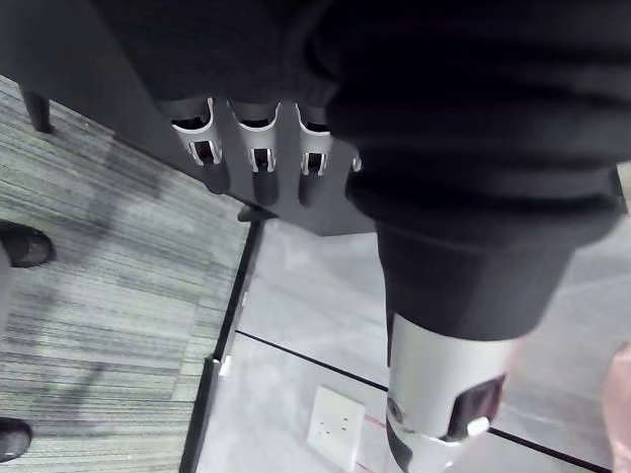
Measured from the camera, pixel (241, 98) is 0.080 m away.
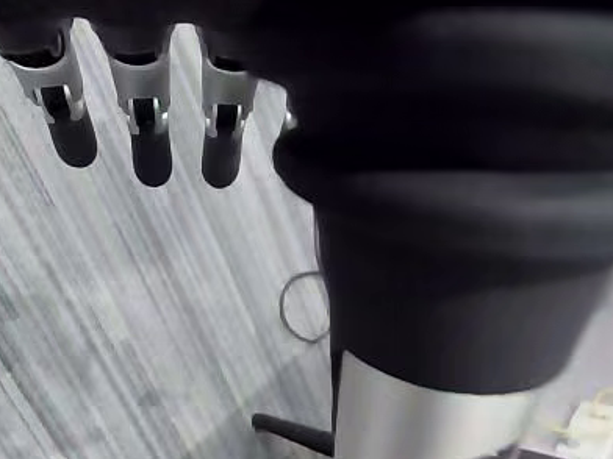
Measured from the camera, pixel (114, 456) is 0.649 m away.
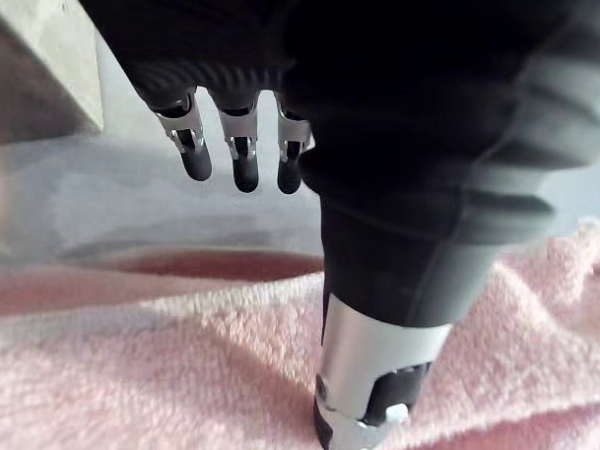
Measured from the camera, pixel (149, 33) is 0.066 m away.
